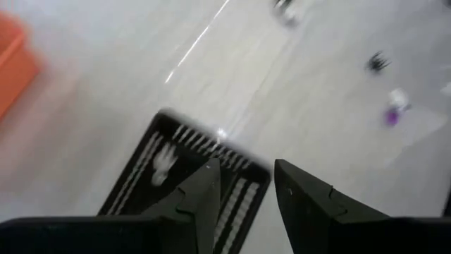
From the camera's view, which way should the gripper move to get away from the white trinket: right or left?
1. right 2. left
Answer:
1
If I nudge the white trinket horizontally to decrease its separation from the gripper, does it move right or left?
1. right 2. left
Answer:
1
